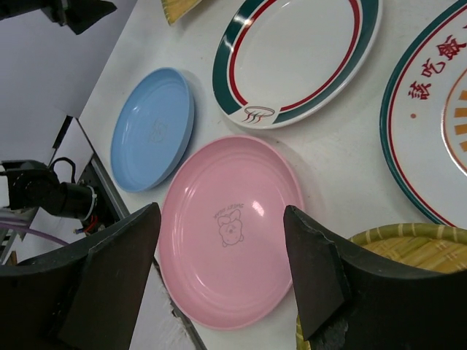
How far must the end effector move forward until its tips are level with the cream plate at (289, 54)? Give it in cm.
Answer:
22.8 centimeters.
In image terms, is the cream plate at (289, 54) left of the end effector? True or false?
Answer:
False.
